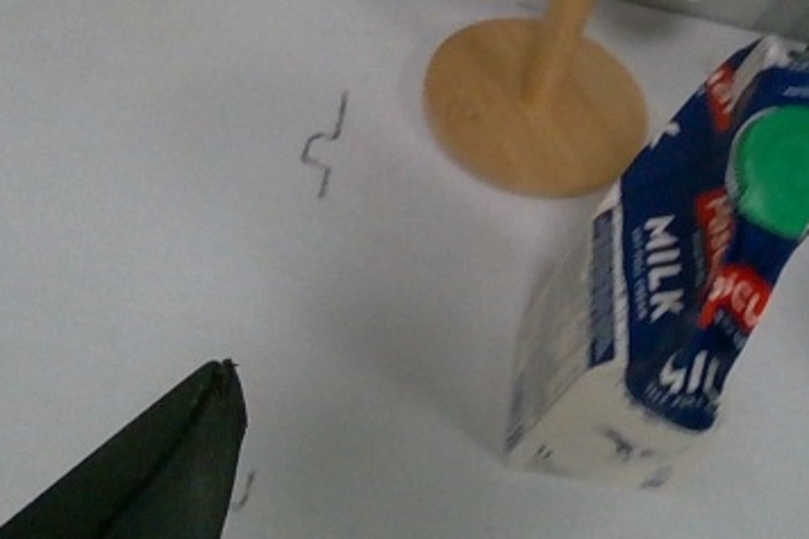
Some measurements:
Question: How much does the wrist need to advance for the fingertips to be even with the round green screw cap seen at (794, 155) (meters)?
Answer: 0.136 m

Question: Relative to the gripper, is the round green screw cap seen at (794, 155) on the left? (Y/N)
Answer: N

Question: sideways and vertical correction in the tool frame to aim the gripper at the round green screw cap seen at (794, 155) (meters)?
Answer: right 0.066 m, down 0.046 m

